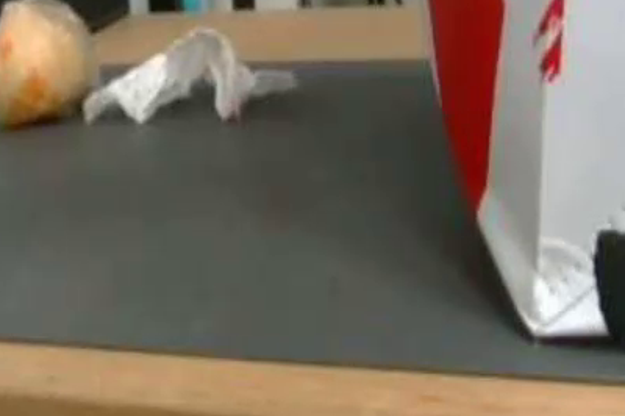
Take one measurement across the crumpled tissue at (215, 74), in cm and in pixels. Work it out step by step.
Real size ≈ 12.5 cm
Opposite edges: (112, 78), (291, 72)
Size in the image = √((291 − 112)² + (78 − 72)²) = 179 px
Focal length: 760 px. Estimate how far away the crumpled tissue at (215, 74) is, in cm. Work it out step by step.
Depth = focal length × real size ÷ size in the image = 760 × 12.5 ÷ 179 = 53.1 cm
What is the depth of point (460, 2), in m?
0.283
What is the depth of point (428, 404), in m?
0.239
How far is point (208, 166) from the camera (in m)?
0.434
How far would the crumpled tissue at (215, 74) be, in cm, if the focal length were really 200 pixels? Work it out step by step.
Depth = focal length × real size ÷ size in the image = 200 × 12.5 ÷ 179 = 14.0 cm
